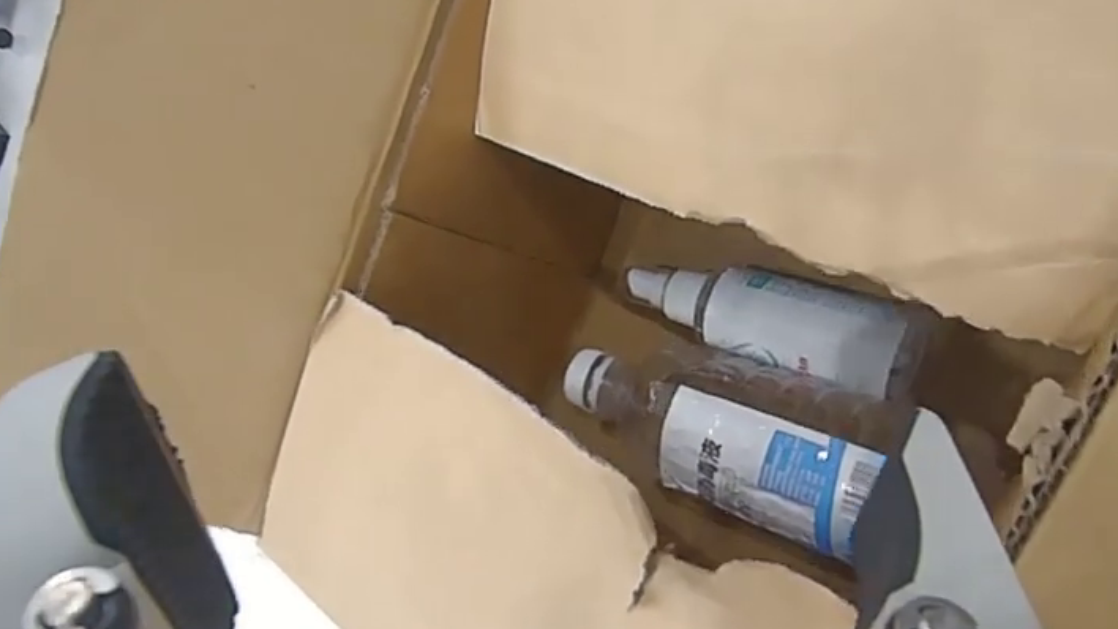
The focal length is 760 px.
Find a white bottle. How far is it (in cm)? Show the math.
Pixel: (807, 332)
Opposite edges: (753, 358), (779, 274)
Span in pixels = √((779 − 753)² + (358 − 274)²) = 88 px
True span ≈ 3.8 cm
Depth = focal length × true span ÷ span in pixels = 760 × 3.8 ÷ 88 = 32.8 cm
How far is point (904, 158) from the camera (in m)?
0.201
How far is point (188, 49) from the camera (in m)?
0.253
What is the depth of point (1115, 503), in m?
0.149
